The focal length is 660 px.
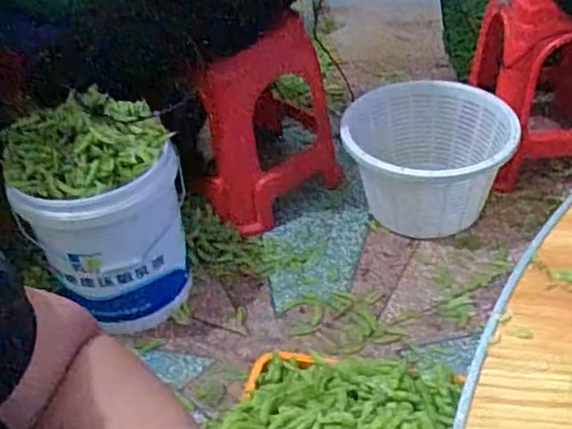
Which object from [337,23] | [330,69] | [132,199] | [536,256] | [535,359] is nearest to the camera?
[535,359]

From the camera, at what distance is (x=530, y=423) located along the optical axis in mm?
343

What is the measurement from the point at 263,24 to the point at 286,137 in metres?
0.291

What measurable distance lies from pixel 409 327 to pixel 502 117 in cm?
52.7

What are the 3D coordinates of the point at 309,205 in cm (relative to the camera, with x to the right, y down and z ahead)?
(5.6, -2.1, 156.5)

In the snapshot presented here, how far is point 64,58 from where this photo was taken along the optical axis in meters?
1.383

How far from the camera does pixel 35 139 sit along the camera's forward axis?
1230 millimetres

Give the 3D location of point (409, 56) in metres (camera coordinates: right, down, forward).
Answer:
(0.421, -0.538, 2.230)

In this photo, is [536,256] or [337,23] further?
[337,23]

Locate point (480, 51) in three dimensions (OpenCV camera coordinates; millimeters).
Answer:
(472, -397, 1581)

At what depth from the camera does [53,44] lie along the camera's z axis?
1386 mm

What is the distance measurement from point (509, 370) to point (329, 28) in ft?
7.135

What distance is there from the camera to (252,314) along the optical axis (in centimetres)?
134.3

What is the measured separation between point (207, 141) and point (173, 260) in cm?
26.2

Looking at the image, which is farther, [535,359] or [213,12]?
[213,12]

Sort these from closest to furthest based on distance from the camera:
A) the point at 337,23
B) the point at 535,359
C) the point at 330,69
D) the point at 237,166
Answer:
the point at 535,359, the point at 237,166, the point at 330,69, the point at 337,23

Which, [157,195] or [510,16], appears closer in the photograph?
[157,195]

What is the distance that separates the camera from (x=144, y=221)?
3.890ft

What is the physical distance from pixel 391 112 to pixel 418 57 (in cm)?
76.8

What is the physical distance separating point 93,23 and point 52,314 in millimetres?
1142

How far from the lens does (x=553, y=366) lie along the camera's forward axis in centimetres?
36.6

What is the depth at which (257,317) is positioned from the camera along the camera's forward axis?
133.5cm

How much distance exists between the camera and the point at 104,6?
52.82 inches
